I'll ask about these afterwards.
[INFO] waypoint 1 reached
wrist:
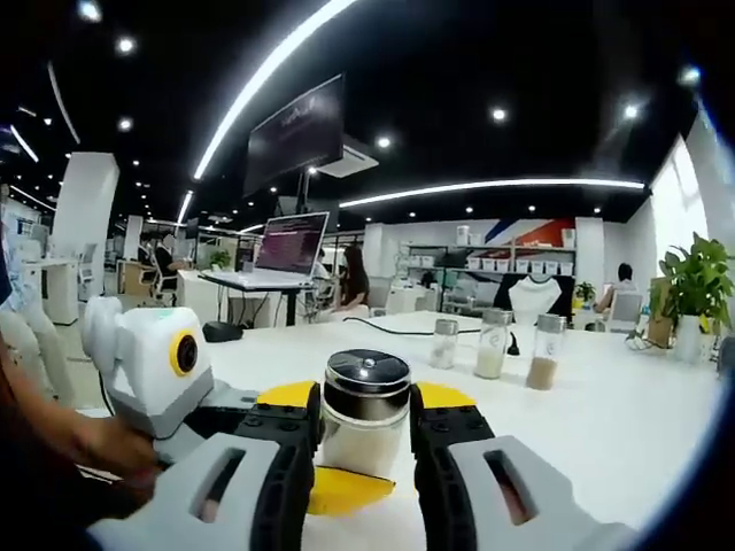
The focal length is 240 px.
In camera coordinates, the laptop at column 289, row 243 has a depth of 83.1 cm.
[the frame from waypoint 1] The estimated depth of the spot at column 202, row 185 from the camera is 431.0 cm.
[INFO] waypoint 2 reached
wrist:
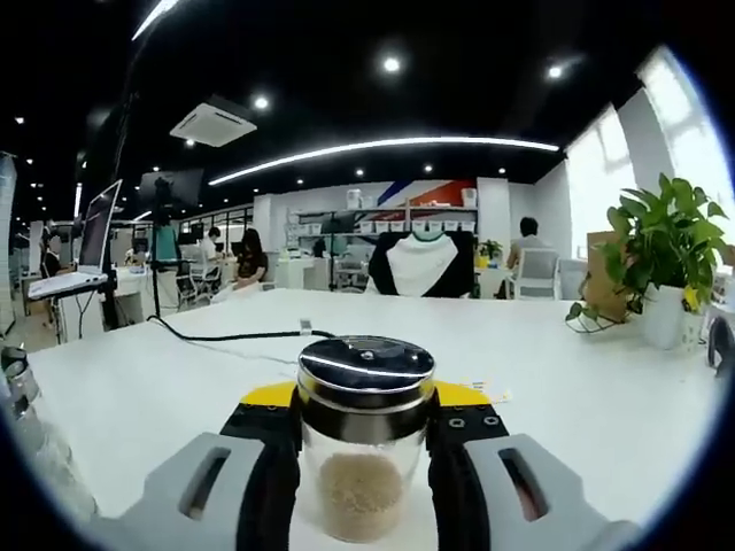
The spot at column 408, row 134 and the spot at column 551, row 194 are 279.8 cm apart.
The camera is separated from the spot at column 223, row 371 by 27.5 cm.
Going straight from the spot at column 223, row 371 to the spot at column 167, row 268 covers 189.3 cm.
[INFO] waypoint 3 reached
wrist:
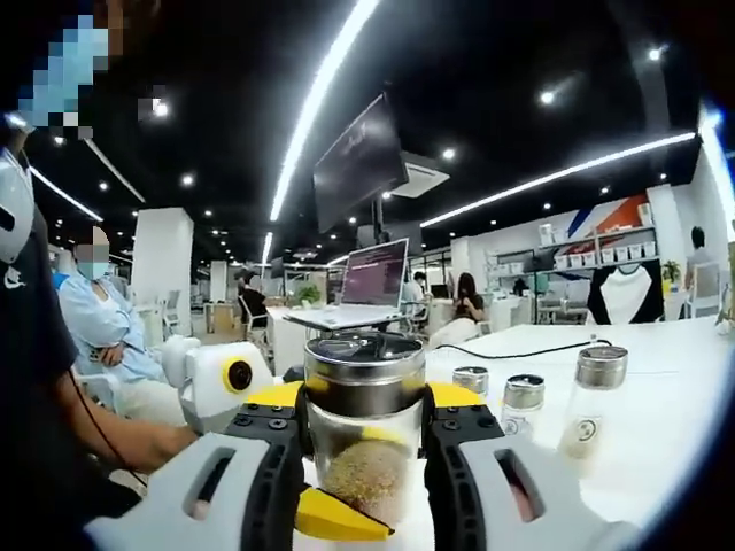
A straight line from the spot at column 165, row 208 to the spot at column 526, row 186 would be 647.2 cm long.
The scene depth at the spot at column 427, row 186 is 332.4 cm.
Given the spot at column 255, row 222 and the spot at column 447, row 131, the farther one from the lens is the spot at column 255, row 222.
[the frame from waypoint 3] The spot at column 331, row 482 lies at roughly 8.0 cm from the camera.
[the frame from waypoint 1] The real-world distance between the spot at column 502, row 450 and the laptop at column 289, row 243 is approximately 85.6 cm.
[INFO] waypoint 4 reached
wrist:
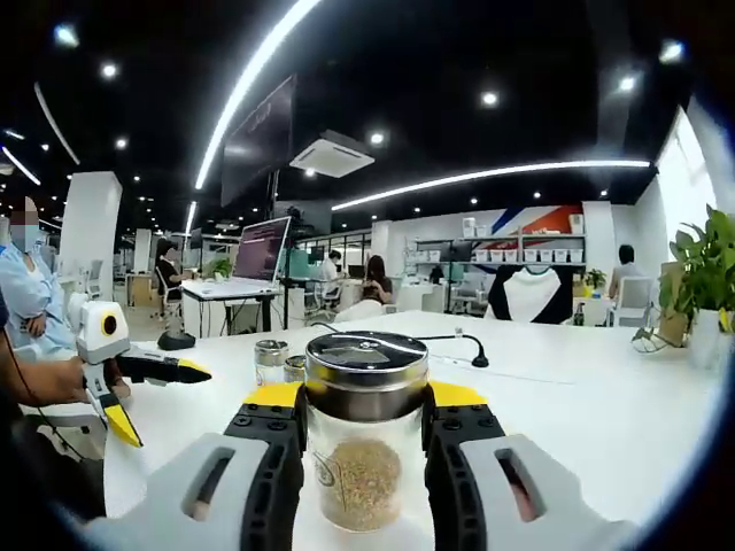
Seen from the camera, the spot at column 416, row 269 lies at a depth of 553.4 cm.
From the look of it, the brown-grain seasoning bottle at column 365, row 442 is 7.8 cm from the camera.
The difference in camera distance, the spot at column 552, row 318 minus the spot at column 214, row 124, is -152.1 cm.
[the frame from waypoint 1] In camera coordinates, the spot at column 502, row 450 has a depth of 4.9 cm.
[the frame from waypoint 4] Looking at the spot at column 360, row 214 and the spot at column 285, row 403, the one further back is the spot at column 360, row 214.
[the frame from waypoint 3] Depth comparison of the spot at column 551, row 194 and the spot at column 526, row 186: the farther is the spot at column 551, row 194.
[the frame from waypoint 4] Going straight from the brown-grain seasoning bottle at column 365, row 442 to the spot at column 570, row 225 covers 527.0 cm.
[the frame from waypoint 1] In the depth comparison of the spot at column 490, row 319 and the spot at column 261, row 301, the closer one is the spot at column 490, row 319.
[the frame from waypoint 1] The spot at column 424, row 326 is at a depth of 81.4 cm.
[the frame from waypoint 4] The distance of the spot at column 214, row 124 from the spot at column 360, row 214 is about 395.6 cm.
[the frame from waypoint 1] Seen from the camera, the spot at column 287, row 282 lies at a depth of 68.5 cm.
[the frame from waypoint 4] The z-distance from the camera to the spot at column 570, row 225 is 338.3 cm.
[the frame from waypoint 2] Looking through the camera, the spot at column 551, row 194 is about 323.0 cm away.
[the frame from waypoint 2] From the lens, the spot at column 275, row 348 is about 37.6 cm away.
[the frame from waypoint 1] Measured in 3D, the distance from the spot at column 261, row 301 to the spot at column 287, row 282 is 162.2 cm.
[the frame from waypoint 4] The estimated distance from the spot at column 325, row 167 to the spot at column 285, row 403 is 363.0 cm.
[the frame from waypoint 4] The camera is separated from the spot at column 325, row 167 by 327.0 cm.
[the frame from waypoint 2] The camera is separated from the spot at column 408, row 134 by 349.9 cm.
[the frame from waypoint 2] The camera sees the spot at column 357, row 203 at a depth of 499.4 cm.
